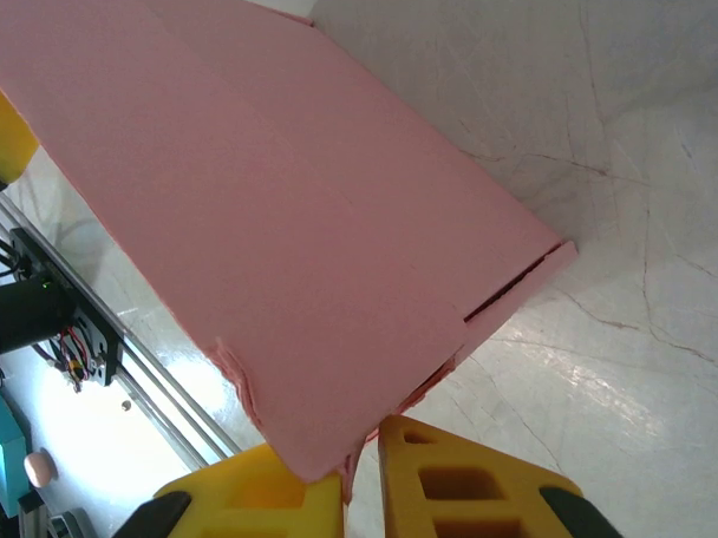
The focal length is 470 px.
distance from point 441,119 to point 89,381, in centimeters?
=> 46.6 cm
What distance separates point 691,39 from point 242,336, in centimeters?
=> 14.9 cm
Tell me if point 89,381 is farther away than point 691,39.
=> Yes
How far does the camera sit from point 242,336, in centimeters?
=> 7.5 cm
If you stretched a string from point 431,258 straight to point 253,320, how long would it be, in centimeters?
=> 4.4 cm
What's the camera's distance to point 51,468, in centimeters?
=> 64.7 cm
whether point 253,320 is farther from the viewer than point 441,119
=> No
